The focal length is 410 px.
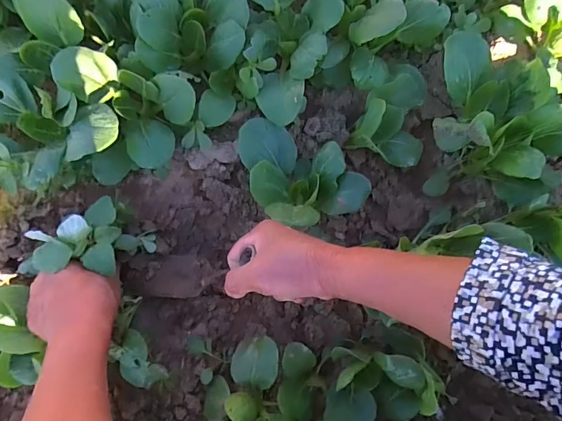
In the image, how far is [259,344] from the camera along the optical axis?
0.439m

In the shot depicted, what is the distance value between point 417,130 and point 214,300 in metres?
0.329

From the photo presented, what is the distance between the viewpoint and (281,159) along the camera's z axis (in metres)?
0.467

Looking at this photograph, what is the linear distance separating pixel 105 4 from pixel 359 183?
341 millimetres

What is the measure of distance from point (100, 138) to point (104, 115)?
0.085 feet

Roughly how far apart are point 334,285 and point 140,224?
0.283m

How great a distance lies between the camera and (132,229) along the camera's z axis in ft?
1.673

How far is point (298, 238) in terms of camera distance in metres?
0.368

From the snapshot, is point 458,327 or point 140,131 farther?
point 140,131

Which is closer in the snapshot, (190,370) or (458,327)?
(458,327)

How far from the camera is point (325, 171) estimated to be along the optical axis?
0.437m

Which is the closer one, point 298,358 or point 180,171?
point 298,358

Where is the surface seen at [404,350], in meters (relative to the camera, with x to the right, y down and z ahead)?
(0.139, 0.158, 0.459)

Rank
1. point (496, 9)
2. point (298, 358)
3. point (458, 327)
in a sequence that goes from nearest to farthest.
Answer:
point (458, 327)
point (298, 358)
point (496, 9)

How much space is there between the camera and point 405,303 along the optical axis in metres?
0.324

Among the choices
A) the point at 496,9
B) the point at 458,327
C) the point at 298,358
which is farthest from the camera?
the point at 496,9

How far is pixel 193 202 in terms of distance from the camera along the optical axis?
0.519 m

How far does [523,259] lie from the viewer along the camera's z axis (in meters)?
0.284

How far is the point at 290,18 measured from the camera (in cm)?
47.6

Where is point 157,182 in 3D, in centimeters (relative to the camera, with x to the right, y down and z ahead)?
(-15.2, -3.5, 50.7)

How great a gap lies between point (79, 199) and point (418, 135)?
42.8 centimetres

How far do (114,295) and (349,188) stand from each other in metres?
0.263

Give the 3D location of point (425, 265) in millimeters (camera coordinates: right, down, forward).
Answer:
(111, 42, 314)
